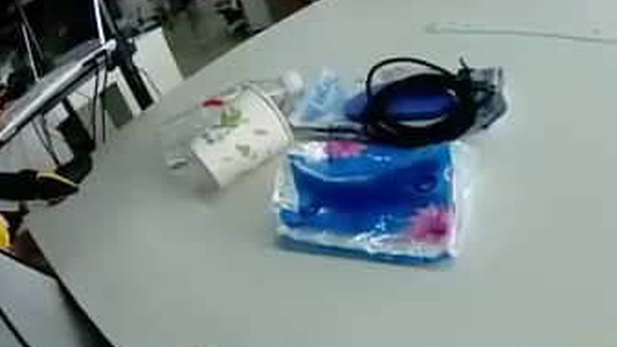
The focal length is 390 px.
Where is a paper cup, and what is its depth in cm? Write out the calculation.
Pixel: (250, 133)
Opposite edges: (204, 166), (278, 108)
Size in the image = √((278 - 204)² + (166 - 108)²) = 94 px
Actual size ≈ 8.5 cm
Distance from the camera = focal length × actual size / size in the image = 390 × 8.5 / 94 = 35.3 cm
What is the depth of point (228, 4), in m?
4.21
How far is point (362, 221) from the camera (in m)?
0.27
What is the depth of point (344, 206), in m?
0.28
